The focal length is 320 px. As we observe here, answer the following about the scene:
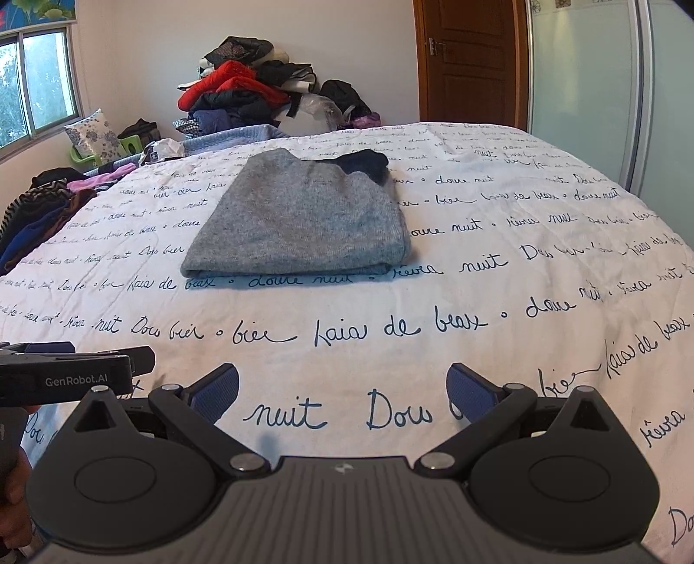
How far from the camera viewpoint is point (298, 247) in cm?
27.0

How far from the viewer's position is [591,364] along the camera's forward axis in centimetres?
16.6

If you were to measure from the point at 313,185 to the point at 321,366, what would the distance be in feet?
0.673

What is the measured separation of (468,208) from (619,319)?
219mm

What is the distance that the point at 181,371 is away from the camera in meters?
0.200

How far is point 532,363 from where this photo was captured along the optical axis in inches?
7.13

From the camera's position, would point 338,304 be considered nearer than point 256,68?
Yes

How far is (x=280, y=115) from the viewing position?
1.879 m

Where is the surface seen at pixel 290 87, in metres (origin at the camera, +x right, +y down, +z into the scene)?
(-0.350, -1.332, 1.824)

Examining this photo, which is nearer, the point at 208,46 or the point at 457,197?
the point at 457,197

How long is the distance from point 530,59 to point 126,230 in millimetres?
1713

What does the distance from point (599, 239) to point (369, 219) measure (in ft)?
0.893

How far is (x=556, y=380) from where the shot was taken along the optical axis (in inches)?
6.54

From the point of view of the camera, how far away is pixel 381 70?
2.091 m

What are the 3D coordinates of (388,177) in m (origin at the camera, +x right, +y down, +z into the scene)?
(0.054, -0.137, 0.376)

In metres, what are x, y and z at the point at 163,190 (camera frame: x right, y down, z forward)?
(-0.362, -0.200, 0.560)

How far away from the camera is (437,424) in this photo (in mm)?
159

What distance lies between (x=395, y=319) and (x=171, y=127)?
305.6 centimetres

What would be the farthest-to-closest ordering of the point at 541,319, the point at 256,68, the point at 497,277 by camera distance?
the point at 256,68 → the point at 497,277 → the point at 541,319

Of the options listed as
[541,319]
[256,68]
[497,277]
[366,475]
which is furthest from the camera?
[256,68]

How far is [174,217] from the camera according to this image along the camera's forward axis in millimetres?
426

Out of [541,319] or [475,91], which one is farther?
[475,91]

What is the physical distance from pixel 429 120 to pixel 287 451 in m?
2.655
